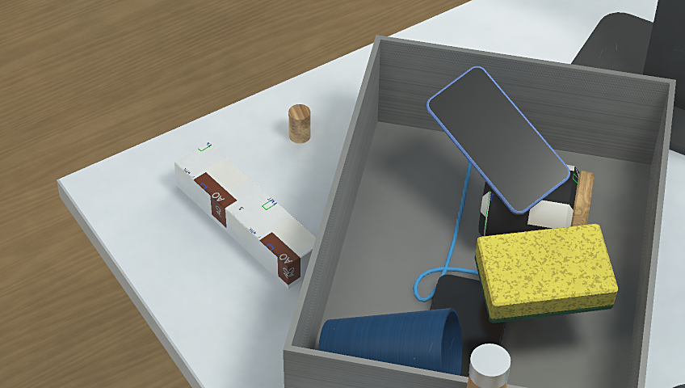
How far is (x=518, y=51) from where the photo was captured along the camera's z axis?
1733 mm

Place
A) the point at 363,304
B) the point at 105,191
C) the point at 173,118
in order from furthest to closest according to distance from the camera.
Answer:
the point at 173,118 > the point at 105,191 > the point at 363,304

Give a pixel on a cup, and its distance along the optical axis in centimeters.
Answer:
(400, 339), 136.2 centimeters

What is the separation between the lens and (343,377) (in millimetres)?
1321

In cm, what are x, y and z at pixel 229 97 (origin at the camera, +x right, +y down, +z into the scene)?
(-20.6, -17.5, 283.0)

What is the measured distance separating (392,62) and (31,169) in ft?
4.17

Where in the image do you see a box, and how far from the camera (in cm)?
[246,213], 152.1 cm

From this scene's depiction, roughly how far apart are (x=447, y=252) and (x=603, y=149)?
21.2 cm

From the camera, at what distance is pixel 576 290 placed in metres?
1.38

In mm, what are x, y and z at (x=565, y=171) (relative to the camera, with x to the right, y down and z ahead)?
(211, -21, 1479)

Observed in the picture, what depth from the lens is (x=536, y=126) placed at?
1610mm

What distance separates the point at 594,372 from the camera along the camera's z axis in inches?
56.68

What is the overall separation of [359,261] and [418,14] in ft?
4.99

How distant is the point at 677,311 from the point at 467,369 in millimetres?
221

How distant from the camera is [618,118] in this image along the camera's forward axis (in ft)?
5.17

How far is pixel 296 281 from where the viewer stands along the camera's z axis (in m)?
1.51

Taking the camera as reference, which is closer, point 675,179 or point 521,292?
point 521,292

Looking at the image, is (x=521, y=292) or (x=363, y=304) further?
(x=363, y=304)

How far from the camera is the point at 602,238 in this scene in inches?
55.45
